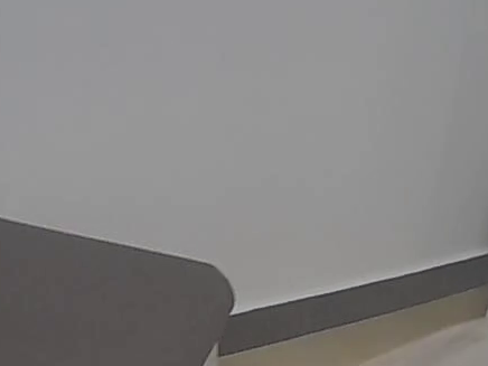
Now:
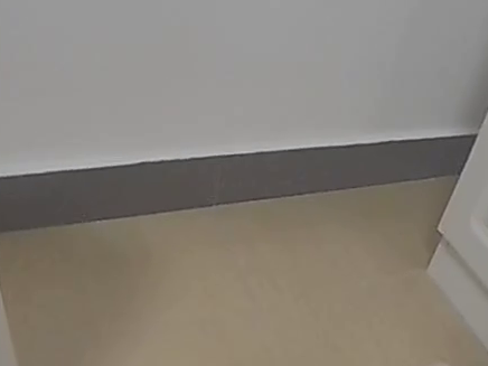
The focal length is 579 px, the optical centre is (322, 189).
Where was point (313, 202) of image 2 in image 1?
[382, 321]
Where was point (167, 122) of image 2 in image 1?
[270, 277]
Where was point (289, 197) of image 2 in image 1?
[362, 320]
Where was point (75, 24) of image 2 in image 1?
[203, 217]
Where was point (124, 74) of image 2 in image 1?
[239, 247]
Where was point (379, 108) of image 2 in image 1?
[424, 242]
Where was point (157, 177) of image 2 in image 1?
[264, 318]
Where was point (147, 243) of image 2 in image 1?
out of view
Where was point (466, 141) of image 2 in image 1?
out of view
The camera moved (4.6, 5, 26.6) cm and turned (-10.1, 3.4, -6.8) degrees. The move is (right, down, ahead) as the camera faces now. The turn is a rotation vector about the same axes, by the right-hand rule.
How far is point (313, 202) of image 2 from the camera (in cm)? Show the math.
Match in image 1: (382, 321)
Lens distortion: small
Without the rotation = (382, 321) rotated by (10.1, -3.4, 6.8) degrees = (337, 221)
Disparity in x = 337 - 313 = 24 px
Pixels from centre = 337 - 322 = 15 px
Depth = (focal length * move right - pixels from centre * move ahead) / disparity = (579 * 4.6 - 15 * 26.6) / 24 = (2663.4 - 399) / 24 = 2264.4 / 24 = 94.4 cm
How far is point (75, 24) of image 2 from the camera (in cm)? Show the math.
Match in image 1: (203, 217)
Lens distortion: too large to triangulate
Estimated depth ~ 61.2 cm
